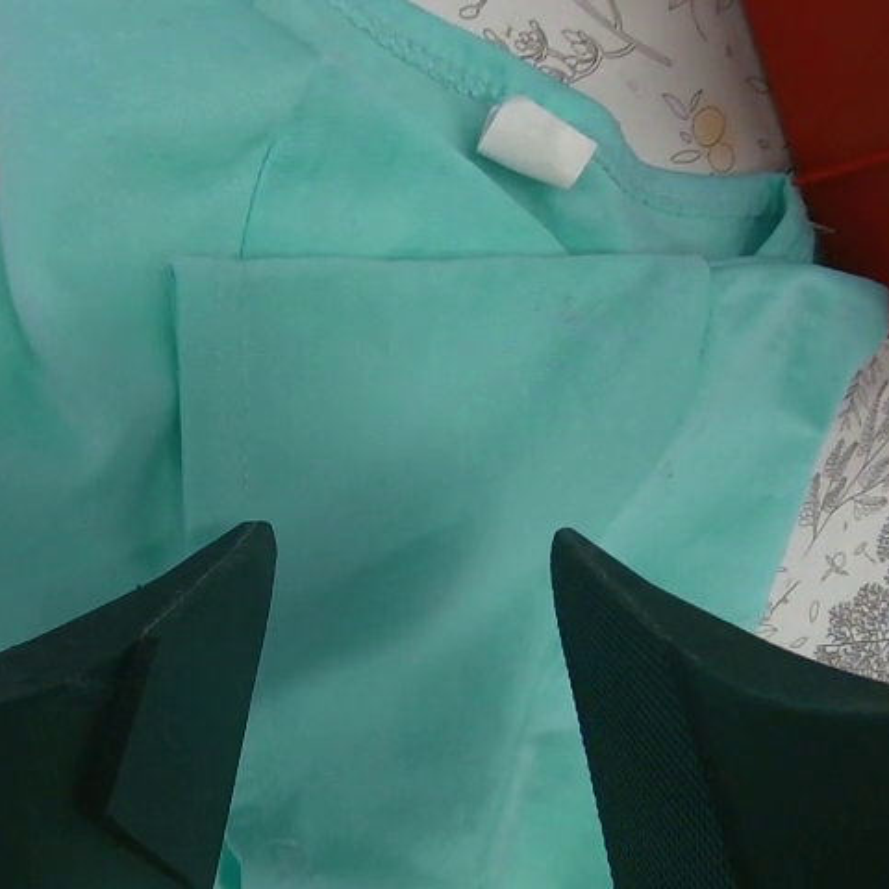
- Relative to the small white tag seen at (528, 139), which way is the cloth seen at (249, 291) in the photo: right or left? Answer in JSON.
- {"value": "left"}
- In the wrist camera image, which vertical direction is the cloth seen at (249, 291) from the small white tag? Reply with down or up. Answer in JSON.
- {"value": "down"}
